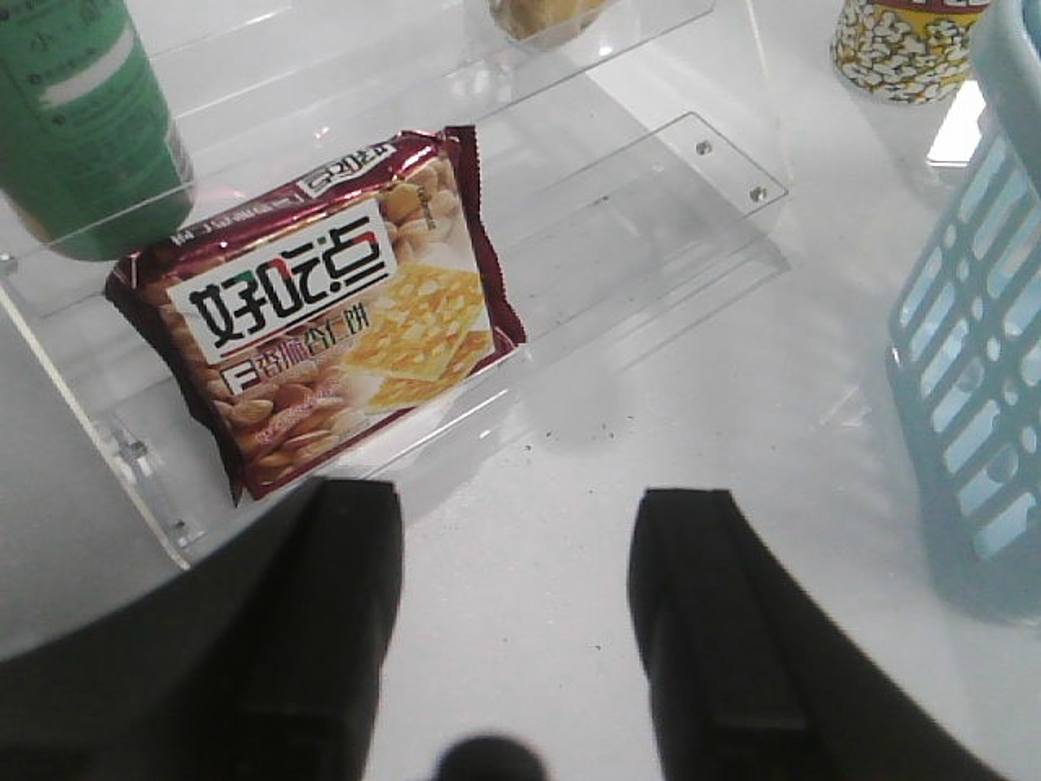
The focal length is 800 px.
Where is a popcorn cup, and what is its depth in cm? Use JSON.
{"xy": [901, 49], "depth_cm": 48.7}
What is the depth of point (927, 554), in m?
0.36
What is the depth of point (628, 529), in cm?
35.7
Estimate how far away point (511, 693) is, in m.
0.32
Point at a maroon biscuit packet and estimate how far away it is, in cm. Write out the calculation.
Position in the image: (309, 313)
Endpoints: (179, 383), (483, 231)
Apparent span = sqrt((483 - 179)^2 + (383 - 231)^2) = 340 px
Real span ≈ 13.3 cm
Depth = focal length * real span / apparent span = 800 * 13.3 / 340 = 31.3 cm
